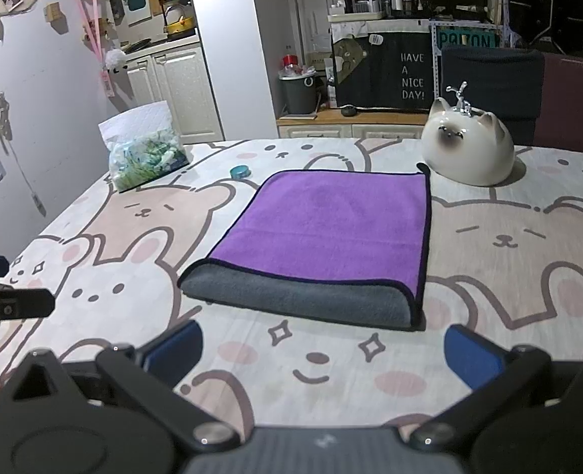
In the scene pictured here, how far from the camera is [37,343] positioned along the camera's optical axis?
44.5 cm

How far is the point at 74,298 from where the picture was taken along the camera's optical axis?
1.687ft

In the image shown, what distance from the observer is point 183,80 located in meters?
2.46

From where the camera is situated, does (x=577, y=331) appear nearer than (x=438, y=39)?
Yes

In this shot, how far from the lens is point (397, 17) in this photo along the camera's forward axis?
6.085 ft

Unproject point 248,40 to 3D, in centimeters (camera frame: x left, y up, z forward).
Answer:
(28.8, 123.2, 211.6)

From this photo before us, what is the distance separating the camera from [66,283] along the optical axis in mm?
548

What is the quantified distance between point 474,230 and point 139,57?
2765 millimetres

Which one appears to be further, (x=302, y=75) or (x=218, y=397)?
(x=302, y=75)

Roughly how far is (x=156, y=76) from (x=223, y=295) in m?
2.59

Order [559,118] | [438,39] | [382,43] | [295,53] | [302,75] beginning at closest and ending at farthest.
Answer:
1. [559,118]
2. [438,39]
3. [382,43]
4. [302,75]
5. [295,53]

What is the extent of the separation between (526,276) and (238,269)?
1.200 feet

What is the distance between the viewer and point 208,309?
0.46 metres

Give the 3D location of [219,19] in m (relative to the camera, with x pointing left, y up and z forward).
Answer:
(0.487, 1.380, 2.073)

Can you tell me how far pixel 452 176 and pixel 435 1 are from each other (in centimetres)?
201.4

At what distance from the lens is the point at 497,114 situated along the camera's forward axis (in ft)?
3.82

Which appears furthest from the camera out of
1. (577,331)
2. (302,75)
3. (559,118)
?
(302,75)

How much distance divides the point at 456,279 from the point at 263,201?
1.122ft

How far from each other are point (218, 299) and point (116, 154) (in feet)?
1.63

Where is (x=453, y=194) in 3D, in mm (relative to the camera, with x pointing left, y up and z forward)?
(-258, 69, 558)

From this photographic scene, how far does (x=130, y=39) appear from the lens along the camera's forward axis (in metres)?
2.83

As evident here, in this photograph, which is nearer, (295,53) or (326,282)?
(326,282)

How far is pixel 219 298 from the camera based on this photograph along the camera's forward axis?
45.6 cm
